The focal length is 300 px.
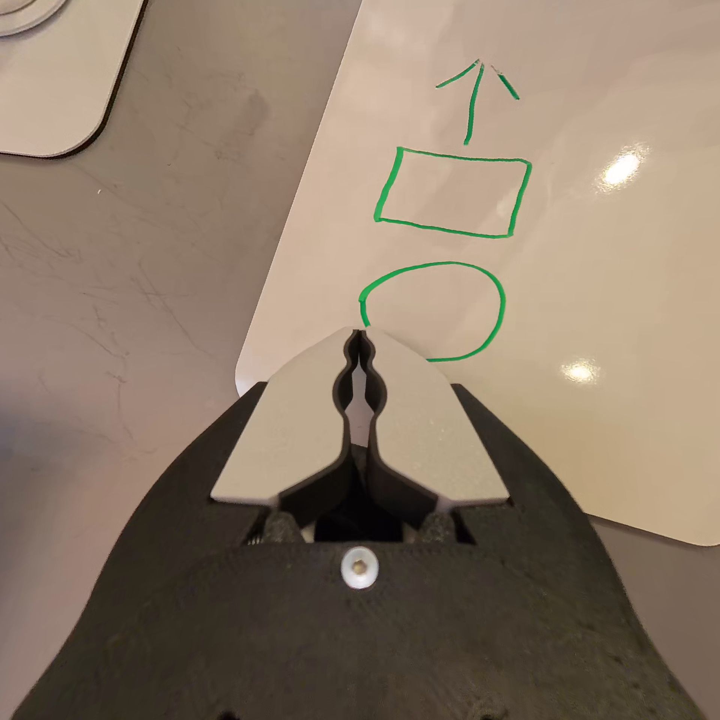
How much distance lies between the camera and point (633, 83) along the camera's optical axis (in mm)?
162

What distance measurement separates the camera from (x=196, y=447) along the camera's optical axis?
0.07 meters

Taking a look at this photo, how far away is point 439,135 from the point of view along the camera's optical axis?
0.533 feet

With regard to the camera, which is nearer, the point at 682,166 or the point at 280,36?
the point at 682,166

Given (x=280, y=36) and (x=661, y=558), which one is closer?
(x=661, y=558)

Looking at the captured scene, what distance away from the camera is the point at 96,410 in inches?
5.72

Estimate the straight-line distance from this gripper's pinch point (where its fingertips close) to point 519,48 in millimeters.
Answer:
188

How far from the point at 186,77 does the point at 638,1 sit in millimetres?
262

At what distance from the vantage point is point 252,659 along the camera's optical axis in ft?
0.13

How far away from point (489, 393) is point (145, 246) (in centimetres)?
18.9

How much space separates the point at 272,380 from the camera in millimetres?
95

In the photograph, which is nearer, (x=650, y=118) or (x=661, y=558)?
(x=661, y=558)

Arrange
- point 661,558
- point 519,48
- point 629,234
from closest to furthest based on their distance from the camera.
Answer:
point 661,558
point 629,234
point 519,48

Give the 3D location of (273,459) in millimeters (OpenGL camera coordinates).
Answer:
(-20, -23, -71)

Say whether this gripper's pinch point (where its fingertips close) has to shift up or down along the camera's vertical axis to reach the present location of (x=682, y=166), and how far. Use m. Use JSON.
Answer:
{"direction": "up", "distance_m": 0.088}

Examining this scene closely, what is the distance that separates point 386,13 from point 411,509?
0.26 meters

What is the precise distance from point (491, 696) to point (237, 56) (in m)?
0.28

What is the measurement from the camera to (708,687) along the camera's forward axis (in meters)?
0.12

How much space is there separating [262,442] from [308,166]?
0.15 metres

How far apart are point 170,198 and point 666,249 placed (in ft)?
0.83

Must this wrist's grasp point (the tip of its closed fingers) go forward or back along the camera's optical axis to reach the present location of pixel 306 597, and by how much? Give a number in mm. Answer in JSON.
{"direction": "back", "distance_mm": 97}

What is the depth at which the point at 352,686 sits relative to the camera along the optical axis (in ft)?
0.12

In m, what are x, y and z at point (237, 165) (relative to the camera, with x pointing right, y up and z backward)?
(-0.067, 0.106, -0.165)

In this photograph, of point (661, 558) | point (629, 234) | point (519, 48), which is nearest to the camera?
point (661, 558)

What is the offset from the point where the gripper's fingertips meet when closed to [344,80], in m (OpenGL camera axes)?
(-0.010, 0.148, -0.028)

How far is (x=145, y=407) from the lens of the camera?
145mm

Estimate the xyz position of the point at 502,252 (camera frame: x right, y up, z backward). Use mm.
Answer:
(71, 53, -150)
